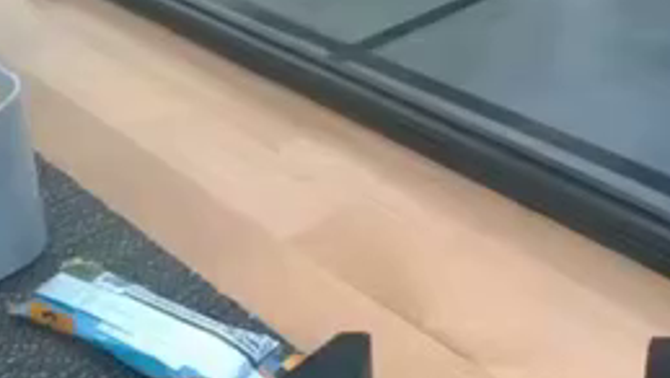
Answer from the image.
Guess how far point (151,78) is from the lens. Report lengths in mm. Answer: About 544 mm from the camera.
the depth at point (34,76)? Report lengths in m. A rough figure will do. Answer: Looks like 0.55 m.
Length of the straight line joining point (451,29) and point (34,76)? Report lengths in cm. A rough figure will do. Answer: Straight line: 207 cm.
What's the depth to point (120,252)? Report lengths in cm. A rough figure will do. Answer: 40 cm.
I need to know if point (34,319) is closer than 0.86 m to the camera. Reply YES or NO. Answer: YES.
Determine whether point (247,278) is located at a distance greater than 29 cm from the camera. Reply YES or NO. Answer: YES.
